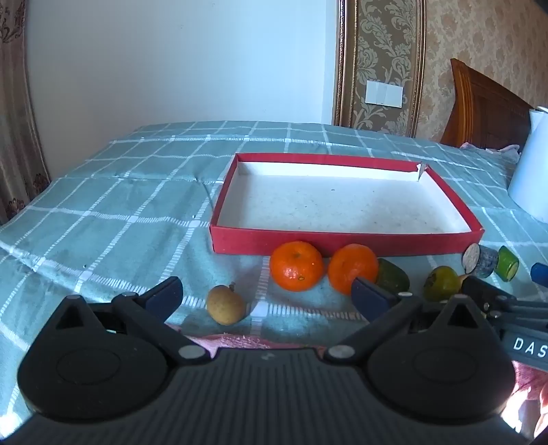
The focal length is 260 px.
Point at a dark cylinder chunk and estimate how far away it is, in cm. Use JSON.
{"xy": [481, 261], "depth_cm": 18.8}
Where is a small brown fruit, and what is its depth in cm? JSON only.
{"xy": [225, 305], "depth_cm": 16.9}
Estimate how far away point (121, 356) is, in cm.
5.2
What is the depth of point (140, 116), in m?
0.809
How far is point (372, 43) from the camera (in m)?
0.699
